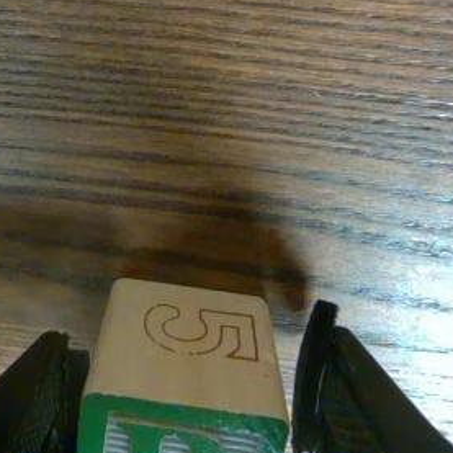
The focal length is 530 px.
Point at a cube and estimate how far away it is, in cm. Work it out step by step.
Pixel: (185, 398)
Edges: (90, 372), (278, 372)
Apparent size = 278 − 90 = 188 px
Actual size ≈ 2.9 cm
Depth = focal length × actual size ÷ apparent size = 530 × 2.9 ÷ 188 = 8.2 cm
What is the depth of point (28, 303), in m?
0.107
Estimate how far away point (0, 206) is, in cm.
10.1
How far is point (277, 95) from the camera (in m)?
0.091
